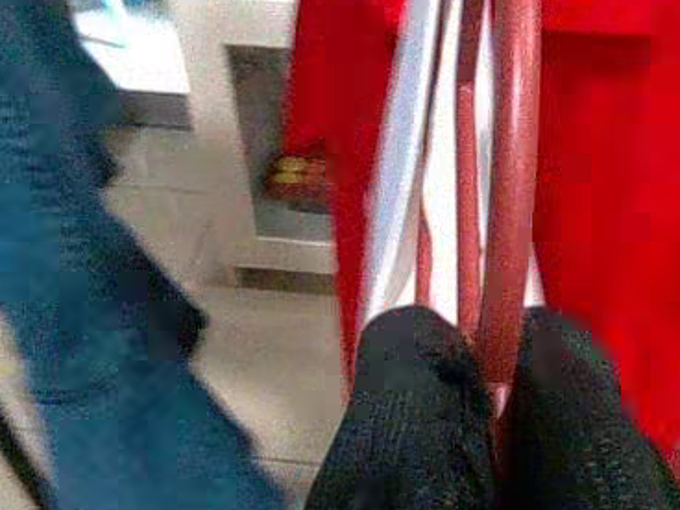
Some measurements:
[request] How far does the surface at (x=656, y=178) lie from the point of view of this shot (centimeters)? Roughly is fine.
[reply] 28
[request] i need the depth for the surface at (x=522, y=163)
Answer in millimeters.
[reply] 74
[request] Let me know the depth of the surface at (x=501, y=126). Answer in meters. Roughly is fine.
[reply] 0.08
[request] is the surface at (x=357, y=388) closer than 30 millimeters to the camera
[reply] no
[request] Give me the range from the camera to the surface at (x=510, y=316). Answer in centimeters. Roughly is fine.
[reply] 8
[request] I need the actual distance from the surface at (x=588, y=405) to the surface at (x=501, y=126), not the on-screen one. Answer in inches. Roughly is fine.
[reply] 1
